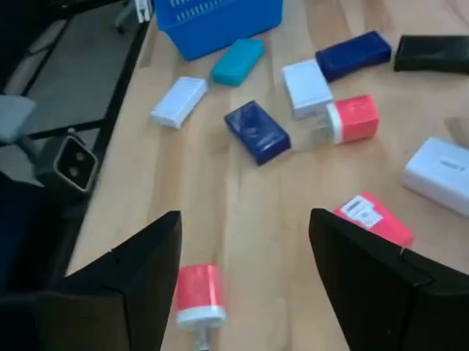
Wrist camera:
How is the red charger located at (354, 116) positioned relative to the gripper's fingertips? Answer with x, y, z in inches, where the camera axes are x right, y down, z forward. (3.5, -2.5, 5.3)
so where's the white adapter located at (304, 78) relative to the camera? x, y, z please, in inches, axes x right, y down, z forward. (3.0, -3.6, 11.8)
